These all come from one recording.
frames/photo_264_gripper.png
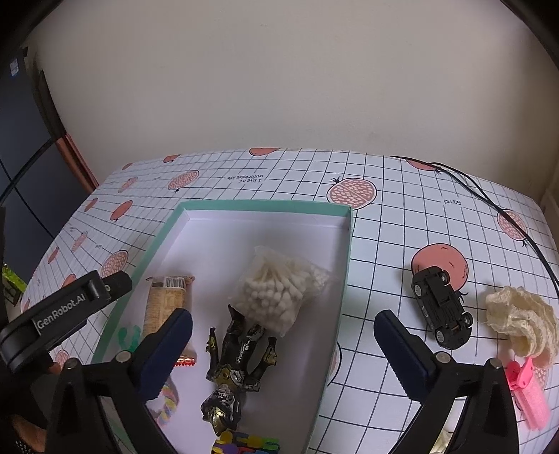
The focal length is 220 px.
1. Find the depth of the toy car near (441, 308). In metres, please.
0.127
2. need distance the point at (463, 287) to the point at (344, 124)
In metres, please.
0.347
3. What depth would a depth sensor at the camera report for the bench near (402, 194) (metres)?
0.251
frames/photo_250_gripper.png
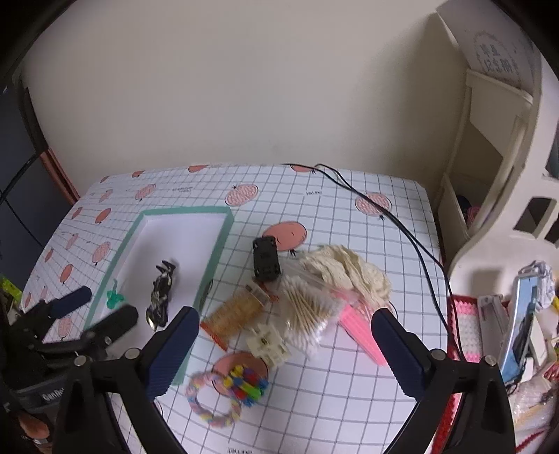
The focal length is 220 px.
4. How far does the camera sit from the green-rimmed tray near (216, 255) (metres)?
0.345
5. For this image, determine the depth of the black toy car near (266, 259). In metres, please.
0.298
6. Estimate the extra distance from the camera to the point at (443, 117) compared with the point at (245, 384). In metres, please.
0.089
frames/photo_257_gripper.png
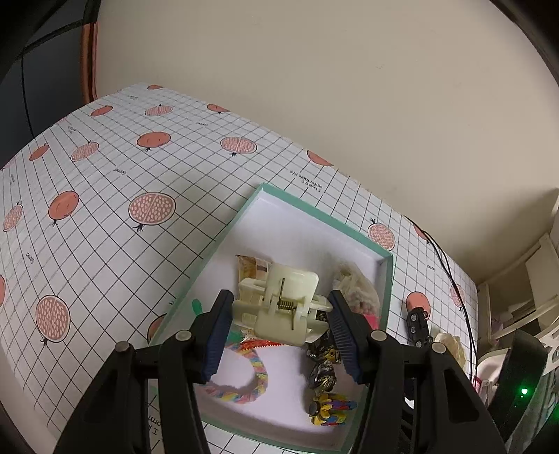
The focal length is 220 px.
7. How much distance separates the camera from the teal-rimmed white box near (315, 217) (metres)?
0.308
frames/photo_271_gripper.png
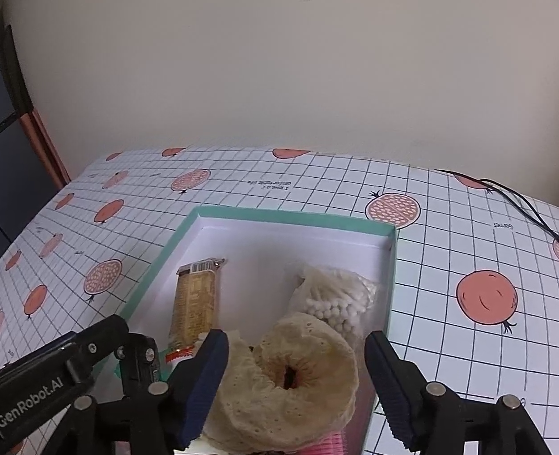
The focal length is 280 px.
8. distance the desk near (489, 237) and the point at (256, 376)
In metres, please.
0.289
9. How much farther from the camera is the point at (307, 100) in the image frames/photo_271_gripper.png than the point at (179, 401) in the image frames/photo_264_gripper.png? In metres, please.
0.279
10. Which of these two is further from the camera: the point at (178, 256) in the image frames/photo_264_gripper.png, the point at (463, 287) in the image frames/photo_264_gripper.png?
point at (178, 256) in the image frames/photo_264_gripper.png
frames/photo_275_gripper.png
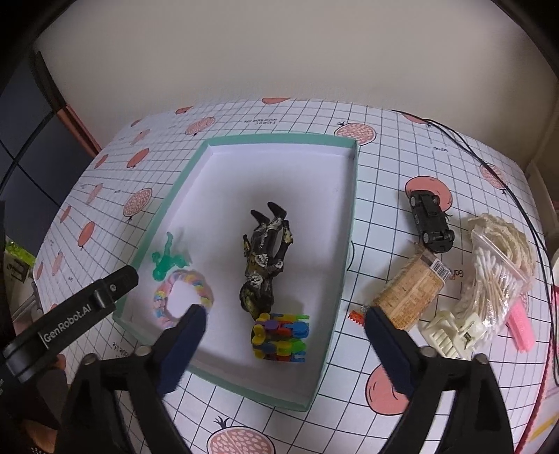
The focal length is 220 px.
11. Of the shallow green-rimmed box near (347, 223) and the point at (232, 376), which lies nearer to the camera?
point at (232, 376)
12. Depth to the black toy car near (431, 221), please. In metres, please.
0.178
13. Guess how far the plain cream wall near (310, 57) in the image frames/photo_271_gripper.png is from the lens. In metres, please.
0.374
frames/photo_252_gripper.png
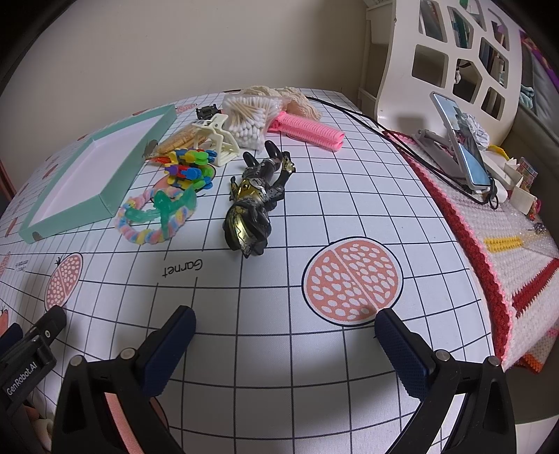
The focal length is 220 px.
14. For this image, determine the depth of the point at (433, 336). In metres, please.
0.095
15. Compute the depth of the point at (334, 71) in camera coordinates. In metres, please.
0.443
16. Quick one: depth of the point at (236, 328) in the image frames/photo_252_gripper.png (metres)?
0.108
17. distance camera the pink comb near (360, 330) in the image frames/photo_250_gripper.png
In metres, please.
0.212
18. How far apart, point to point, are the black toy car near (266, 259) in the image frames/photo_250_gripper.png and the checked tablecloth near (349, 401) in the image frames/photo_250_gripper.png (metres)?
0.215
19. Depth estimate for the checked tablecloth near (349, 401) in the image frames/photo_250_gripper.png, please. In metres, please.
0.174
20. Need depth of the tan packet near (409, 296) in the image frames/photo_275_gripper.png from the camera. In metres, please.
0.151
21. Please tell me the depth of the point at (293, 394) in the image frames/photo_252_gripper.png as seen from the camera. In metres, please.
0.085
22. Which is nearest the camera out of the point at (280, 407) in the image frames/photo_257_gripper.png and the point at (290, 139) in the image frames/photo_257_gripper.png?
point at (280, 407) in the image frames/photo_257_gripper.png
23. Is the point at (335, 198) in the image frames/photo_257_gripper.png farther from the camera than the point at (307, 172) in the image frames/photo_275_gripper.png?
Yes
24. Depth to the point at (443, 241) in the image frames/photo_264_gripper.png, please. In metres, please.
0.190
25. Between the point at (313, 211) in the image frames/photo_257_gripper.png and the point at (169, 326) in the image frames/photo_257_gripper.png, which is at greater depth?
point at (313, 211) in the image frames/photo_257_gripper.png
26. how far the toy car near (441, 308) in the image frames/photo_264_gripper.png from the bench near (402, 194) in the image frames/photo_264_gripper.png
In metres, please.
0.165
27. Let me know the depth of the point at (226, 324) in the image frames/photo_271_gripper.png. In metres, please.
0.217
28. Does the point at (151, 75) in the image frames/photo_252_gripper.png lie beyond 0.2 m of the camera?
Yes
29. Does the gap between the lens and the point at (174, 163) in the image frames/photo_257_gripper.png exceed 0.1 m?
Yes
